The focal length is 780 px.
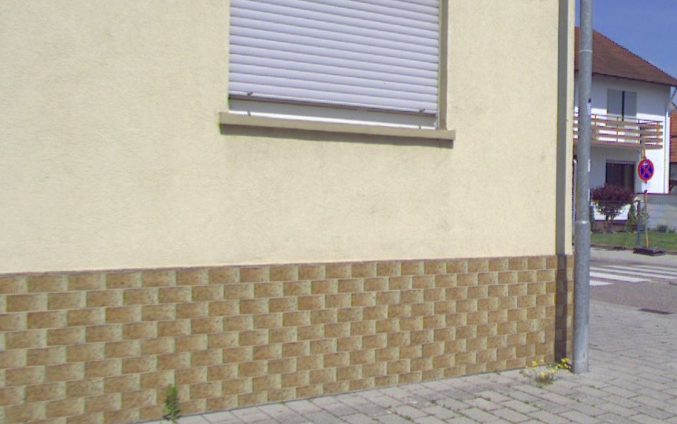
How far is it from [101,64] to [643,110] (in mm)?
29497

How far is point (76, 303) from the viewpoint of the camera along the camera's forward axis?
16.4 feet

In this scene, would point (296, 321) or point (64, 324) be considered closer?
point (64, 324)

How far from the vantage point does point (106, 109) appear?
16.7ft

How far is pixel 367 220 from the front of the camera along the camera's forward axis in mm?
5854

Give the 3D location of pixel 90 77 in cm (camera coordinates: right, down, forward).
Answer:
(-145, -78, 506)

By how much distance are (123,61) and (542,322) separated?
3765mm

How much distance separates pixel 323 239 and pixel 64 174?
66.5 inches

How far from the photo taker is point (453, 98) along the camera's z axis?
613 cm

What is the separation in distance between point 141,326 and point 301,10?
2323 millimetres

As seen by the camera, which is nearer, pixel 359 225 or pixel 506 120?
pixel 359 225

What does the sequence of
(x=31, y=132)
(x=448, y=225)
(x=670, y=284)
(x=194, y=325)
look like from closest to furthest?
(x=31, y=132)
(x=194, y=325)
(x=448, y=225)
(x=670, y=284)

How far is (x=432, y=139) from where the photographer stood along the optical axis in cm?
606

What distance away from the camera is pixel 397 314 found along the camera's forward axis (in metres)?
5.91

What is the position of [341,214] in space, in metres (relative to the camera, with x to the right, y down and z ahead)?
(0.04, 0.02, 5.76)

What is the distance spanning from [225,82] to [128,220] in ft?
3.45

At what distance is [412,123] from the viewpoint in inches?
243

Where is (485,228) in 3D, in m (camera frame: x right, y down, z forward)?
(1.20, 0.13, 6.29)

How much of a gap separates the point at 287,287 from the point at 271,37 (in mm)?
1678

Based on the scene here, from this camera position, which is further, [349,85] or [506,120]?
[506,120]

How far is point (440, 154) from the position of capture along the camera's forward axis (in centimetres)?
610

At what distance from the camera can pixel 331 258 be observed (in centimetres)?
575

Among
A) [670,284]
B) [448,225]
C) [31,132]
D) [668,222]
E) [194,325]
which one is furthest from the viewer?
[668,222]
